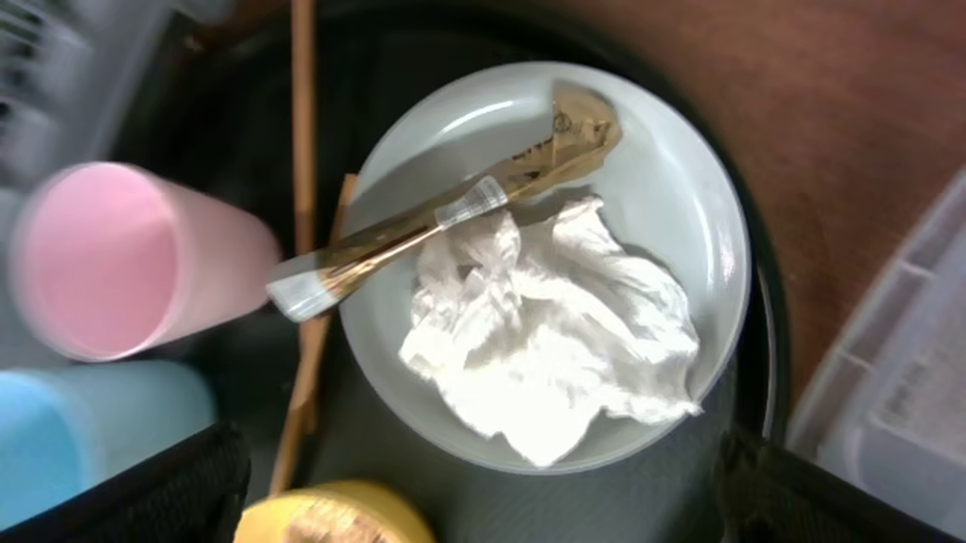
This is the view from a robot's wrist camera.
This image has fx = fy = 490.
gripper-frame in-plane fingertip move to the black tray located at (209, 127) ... left by 15.1 cm, then up by 3.1 cm
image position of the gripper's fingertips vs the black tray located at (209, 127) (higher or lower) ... lower
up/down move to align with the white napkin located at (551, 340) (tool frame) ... down by 3.4 cm
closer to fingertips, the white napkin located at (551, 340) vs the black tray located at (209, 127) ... white napkin
